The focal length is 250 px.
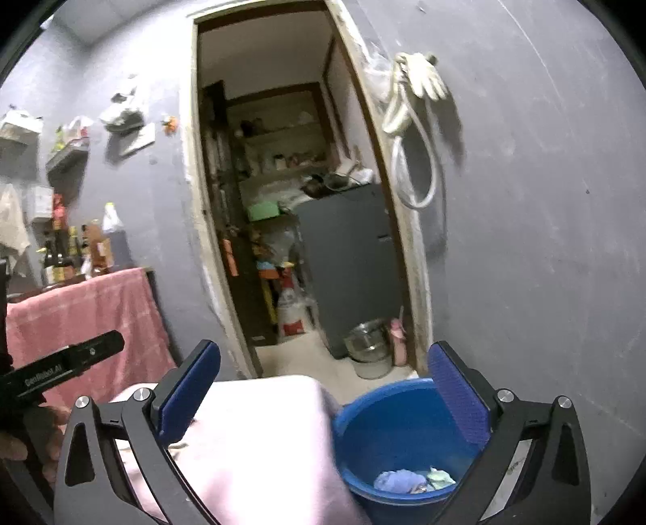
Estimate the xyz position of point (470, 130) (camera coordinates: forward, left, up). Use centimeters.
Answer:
(51.6, -41.7, 38.6)

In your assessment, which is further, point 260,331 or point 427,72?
point 260,331

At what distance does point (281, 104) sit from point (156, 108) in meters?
1.54

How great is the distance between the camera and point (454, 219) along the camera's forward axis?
734 millimetres

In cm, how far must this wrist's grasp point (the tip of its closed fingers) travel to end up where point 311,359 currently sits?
133.4

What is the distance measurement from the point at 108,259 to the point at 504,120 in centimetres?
116.6

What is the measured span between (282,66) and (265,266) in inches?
65.27

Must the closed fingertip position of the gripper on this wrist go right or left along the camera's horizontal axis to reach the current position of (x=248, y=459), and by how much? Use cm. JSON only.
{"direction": "left", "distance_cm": 8.5}

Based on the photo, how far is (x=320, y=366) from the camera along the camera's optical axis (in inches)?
50.07

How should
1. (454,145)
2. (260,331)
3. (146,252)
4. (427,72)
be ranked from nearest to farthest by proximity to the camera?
(427,72) → (454,145) → (146,252) → (260,331)

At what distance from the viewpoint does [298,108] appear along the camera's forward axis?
191.5cm

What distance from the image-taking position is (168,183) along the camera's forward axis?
28.34 inches

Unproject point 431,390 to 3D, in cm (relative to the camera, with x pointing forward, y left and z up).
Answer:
(38.6, -20.5, -22.3)

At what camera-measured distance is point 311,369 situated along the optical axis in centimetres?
126.6

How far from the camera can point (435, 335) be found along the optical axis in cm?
91.0

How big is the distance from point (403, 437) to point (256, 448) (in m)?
0.32

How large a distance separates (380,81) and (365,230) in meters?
0.72

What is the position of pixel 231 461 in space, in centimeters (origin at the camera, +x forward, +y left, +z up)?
(21.3, 10.4, -22.7)

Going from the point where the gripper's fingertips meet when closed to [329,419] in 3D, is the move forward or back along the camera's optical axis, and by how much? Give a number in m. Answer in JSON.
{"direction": "forward", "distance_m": 0.166}

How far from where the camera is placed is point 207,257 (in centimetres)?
78.1

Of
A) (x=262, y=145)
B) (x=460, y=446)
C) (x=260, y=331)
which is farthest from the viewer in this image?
(x=262, y=145)

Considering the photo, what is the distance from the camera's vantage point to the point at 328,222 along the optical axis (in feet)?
3.87

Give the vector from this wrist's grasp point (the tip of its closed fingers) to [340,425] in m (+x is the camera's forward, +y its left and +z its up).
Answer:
(0.211, -0.031, -0.212)

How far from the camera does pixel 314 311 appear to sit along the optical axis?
1.56 meters

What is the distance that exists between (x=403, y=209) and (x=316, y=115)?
1613 mm

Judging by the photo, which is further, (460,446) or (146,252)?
(146,252)

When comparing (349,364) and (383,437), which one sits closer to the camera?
(383,437)
